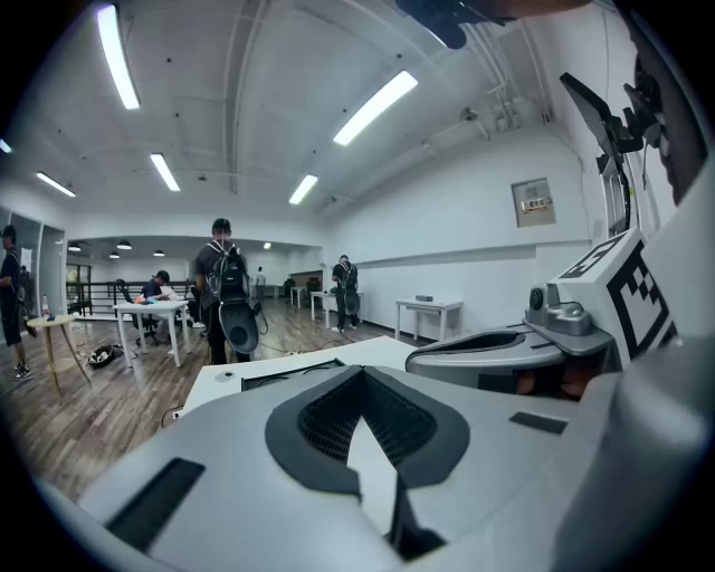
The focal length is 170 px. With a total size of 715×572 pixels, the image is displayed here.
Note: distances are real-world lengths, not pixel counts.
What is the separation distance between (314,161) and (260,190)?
1.765 m

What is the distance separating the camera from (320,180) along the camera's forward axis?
3.351 m

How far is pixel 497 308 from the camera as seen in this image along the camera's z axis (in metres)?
1.738

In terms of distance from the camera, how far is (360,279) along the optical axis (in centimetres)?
386.6

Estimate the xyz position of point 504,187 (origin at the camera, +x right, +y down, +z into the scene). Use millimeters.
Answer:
(1787, -1202, 1539)

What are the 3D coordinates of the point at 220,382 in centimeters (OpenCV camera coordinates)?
(-40.0, 28.4, 36.4)

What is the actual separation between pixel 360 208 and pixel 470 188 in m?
2.434

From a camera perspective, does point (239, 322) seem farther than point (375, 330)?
No

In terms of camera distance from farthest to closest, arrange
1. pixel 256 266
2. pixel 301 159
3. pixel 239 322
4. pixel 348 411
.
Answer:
pixel 256 266 → pixel 301 159 → pixel 239 322 → pixel 348 411

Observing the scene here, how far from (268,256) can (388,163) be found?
14.295 feet

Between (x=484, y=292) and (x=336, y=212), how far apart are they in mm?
4061

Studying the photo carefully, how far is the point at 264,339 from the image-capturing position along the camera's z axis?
2.644 m

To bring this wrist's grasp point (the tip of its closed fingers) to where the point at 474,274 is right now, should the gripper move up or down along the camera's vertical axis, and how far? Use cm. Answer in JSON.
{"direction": "up", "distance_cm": 18.2}

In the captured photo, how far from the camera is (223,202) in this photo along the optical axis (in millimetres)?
3297

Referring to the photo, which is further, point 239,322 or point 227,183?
point 227,183

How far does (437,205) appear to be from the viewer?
7.555ft

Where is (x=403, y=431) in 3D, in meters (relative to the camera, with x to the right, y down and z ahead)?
(0.021, 0.071, 0.064)

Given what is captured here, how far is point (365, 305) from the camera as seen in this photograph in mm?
3737

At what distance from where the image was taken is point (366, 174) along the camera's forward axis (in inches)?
124.71

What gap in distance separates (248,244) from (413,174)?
4775mm

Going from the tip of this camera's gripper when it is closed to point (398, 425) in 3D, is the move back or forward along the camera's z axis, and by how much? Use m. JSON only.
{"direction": "back", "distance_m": 0.041}

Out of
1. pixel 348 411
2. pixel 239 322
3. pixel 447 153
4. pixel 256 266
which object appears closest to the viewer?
pixel 348 411

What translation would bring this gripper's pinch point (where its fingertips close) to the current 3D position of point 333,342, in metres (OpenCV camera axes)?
(-0.437, 0.904, 2.558)

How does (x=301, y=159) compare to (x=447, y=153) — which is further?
(x=301, y=159)

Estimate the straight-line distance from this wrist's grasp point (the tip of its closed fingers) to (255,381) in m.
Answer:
0.341

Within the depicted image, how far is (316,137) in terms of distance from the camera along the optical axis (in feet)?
7.359

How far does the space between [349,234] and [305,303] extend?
269.7 cm
